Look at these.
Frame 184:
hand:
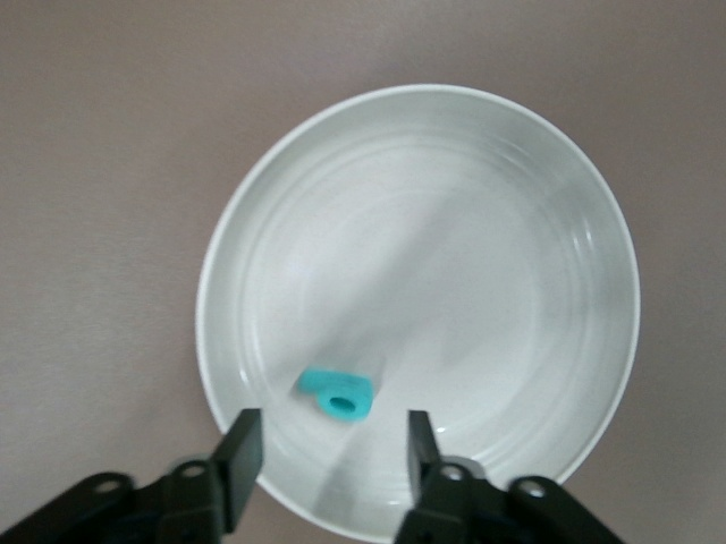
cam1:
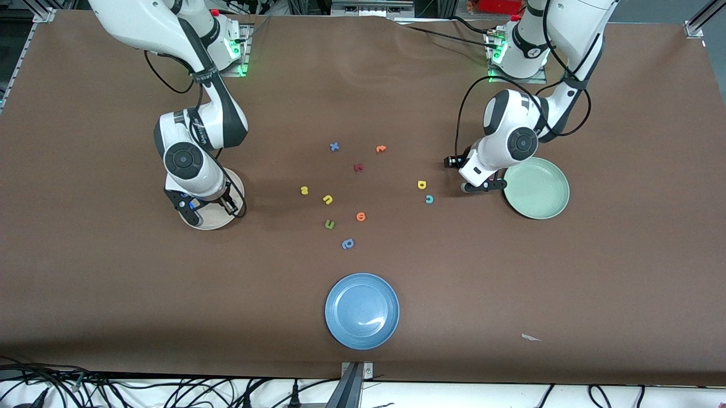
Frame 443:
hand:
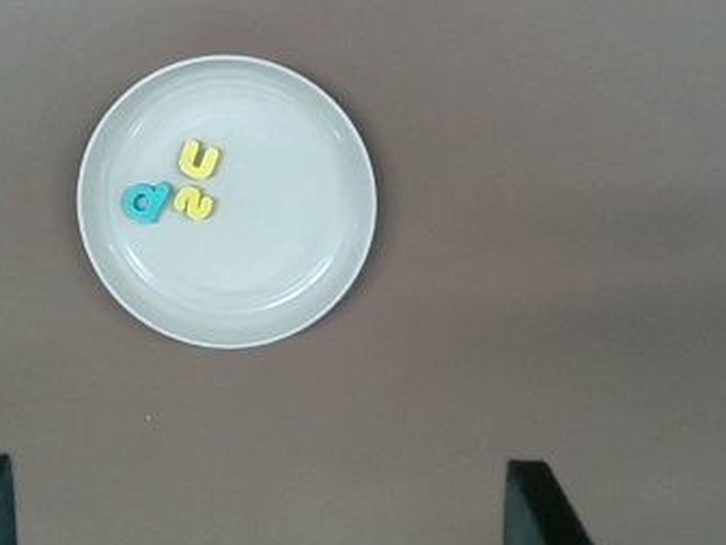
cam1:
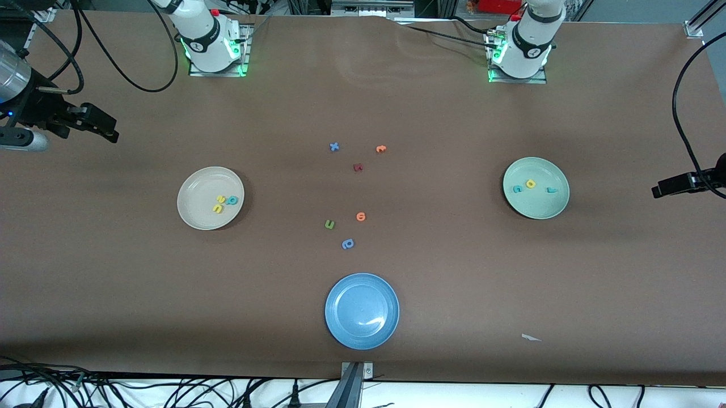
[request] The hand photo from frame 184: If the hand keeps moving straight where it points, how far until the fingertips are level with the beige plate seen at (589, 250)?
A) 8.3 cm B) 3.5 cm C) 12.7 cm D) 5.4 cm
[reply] D
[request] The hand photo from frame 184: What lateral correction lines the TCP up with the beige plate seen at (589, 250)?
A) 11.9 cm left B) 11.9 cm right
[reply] B
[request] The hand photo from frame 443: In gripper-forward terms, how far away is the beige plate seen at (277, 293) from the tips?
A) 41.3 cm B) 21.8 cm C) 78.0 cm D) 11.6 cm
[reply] A
